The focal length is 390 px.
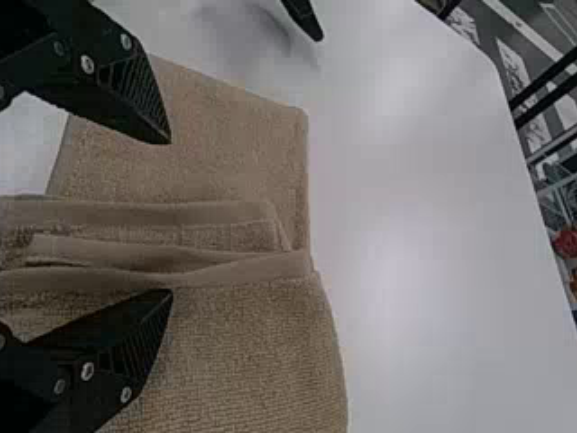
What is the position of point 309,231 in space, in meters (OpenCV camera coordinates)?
(0.016, 0.012, 0.302)

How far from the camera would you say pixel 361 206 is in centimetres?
37.1

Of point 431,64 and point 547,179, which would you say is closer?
point 431,64

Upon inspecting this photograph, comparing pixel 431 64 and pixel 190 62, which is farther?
pixel 431 64

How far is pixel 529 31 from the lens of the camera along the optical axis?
4.869 m

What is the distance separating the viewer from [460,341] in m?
0.341

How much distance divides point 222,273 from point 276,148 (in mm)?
132

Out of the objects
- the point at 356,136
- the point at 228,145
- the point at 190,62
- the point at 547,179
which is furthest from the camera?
the point at 547,179

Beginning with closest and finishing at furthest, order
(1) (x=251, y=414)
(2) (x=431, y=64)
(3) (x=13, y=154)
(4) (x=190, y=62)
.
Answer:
(1) (x=251, y=414), (3) (x=13, y=154), (4) (x=190, y=62), (2) (x=431, y=64)

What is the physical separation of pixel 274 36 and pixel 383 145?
0.175m

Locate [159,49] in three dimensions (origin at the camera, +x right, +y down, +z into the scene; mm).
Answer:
(-113, -147, 351)

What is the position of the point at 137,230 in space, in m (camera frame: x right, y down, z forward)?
(-0.089, 0.008, 0.238)

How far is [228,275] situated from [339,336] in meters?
0.102

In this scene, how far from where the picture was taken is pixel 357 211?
0.365m

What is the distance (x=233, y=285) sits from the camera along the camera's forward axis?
24.5cm

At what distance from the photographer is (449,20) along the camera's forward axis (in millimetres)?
3443

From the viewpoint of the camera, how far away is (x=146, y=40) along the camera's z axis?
0.350 metres

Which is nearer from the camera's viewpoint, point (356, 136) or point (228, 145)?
point (228, 145)

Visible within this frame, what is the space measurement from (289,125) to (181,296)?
191 mm

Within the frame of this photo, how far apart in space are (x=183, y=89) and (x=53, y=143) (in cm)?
10.4

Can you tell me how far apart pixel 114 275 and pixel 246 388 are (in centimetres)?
9.9

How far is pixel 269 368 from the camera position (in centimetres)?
23.0

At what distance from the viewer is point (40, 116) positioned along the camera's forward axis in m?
0.270
